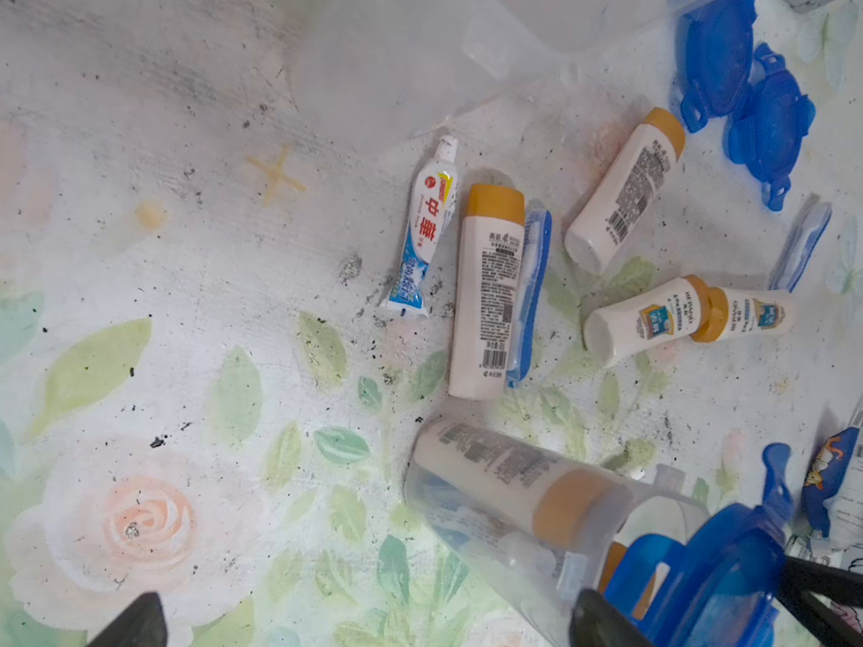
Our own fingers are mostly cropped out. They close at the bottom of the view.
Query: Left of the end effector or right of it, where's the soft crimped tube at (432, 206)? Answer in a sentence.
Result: The soft crimped tube at (432, 206) is positioned to the gripper's right.
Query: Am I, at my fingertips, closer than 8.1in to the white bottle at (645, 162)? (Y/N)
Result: N
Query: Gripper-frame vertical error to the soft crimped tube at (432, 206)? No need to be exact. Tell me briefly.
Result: It's 4cm up.
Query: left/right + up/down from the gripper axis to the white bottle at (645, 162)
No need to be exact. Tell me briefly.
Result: The gripper should go 18cm right and 5cm up.
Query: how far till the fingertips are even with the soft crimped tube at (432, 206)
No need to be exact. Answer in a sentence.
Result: In the pointing direction, the distance still to close between the jaws and the soft crimped tube at (432, 206) is 21cm.
